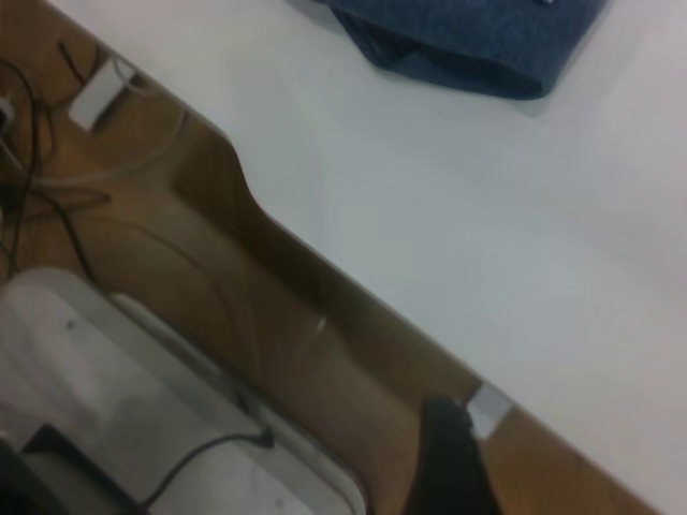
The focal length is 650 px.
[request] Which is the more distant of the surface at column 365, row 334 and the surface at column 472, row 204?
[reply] The surface at column 365, row 334.
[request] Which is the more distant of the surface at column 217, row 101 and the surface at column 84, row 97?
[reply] The surface at column 84, row 97.
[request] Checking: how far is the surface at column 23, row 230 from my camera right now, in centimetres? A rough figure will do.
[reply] Roughly 118 centimeters.
